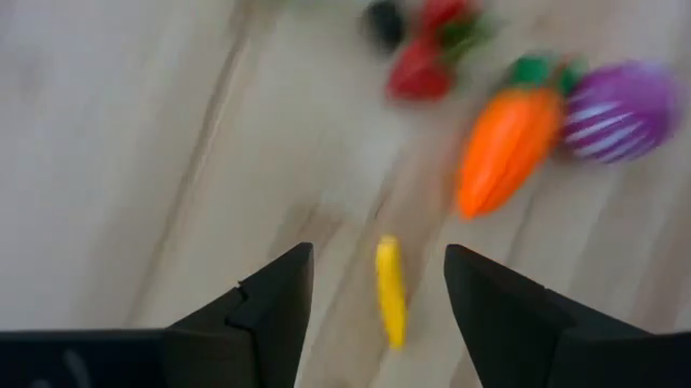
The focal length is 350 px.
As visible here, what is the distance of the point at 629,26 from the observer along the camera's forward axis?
0.232 metres

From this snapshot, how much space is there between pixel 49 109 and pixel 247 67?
9.5 centimetres

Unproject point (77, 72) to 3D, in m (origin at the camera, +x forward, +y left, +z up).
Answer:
(0.167, 0.131, 0.061)

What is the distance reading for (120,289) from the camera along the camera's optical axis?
0.167 metres

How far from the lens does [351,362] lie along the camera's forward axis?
18.9 centimetres

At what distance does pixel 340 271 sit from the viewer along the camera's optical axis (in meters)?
0.189

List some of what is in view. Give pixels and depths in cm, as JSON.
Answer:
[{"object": "striped purple ball", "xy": [621, 97], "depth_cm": 16.3}, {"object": "orange carrot", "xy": [503, 164], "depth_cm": 16.1}]

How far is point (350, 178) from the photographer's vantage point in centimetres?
19.2

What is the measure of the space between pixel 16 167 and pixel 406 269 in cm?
19.8

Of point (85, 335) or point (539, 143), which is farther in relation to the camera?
point (539, 143)

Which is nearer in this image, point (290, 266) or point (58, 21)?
point (290, 266)

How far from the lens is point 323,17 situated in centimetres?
18.9

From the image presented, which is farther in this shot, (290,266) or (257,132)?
(257,132)

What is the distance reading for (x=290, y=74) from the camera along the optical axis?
18.6 centimetres

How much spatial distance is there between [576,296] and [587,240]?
0.120 feet

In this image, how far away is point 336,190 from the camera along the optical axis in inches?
7.50

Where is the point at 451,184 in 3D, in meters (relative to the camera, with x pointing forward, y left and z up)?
(0.203, -0.060, 0.008)

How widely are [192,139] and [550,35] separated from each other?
225 millimetres
